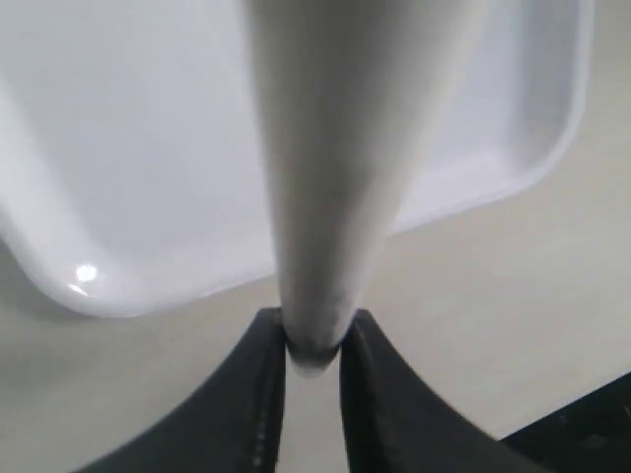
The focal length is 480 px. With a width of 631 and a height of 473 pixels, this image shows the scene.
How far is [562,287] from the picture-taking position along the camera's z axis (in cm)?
24.5

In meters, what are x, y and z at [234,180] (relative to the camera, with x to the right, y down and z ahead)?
(-0.027, -0.011, 0.164)

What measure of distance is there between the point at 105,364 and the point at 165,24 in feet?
0.422

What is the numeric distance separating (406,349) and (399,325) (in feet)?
0.059

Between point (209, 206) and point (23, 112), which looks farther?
point (209, 206)

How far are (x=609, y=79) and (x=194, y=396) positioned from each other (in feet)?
0.627

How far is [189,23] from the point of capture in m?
0.137

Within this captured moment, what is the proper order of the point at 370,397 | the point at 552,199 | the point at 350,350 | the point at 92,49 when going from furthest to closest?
the point at 552,199, the point at 92,49, the point at 350,350, the point at 370,397

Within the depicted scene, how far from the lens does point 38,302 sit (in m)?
0.167

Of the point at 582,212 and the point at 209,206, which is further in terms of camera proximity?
the point at 582,212

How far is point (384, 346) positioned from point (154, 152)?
0.096m

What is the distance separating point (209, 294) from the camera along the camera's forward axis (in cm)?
18.6

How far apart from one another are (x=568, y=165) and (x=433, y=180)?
2.53 inches

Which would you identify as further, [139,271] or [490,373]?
[490,373]

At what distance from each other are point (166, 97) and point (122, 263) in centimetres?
6.0

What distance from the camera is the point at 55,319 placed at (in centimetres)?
17.2

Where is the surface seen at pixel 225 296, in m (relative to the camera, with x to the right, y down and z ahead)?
(-0.034, 0.032, 0.188)

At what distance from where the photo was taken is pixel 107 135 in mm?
145

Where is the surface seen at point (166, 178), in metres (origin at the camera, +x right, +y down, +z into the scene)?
(-0.048, -0.012, 0.157)

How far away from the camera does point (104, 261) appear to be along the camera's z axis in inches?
6.45

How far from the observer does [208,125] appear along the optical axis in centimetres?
15.2

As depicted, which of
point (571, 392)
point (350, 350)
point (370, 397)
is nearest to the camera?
point (370, 397)

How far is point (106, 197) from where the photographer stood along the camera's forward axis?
0.154 m
